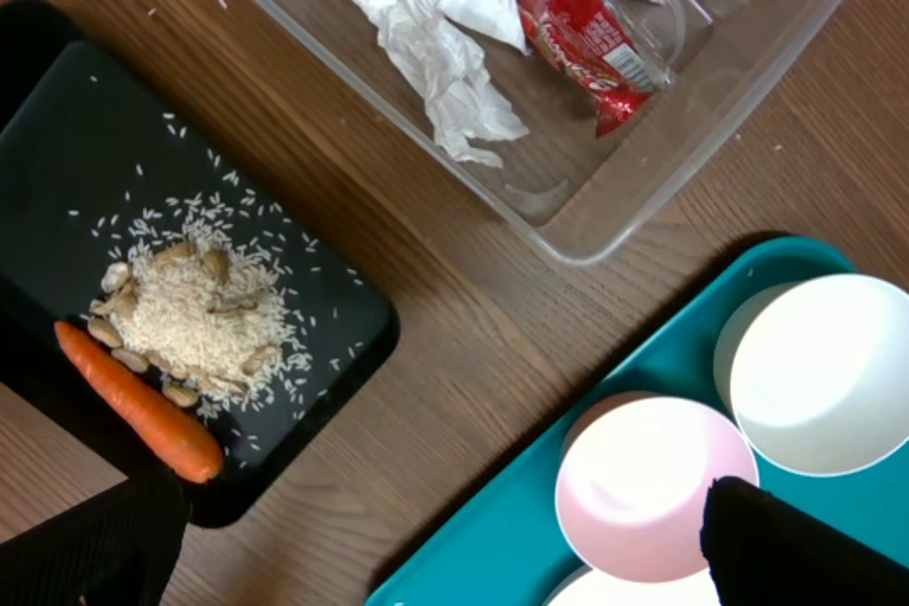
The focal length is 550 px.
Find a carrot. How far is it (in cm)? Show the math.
Position in the image: (180, 440)
Endpoints: (56, 329), (216, 474)
Size in the image = √((216 - 56)² + (474 - 329)²) = 216 px
True size ≈ 13.1 cm
Distance from the camera = focal length × true size / size in the image = 550 × 13.1 / 216 = 33.4 cm
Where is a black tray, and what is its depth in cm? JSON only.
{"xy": [37, 128], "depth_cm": 31.7}
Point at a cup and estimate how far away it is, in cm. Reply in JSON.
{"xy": [827, 354], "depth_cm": 33.7}
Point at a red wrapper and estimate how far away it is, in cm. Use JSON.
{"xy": [573, 27], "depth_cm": 29.8}
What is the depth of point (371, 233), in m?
0.34
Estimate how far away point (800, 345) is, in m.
0.34
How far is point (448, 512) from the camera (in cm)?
37.2
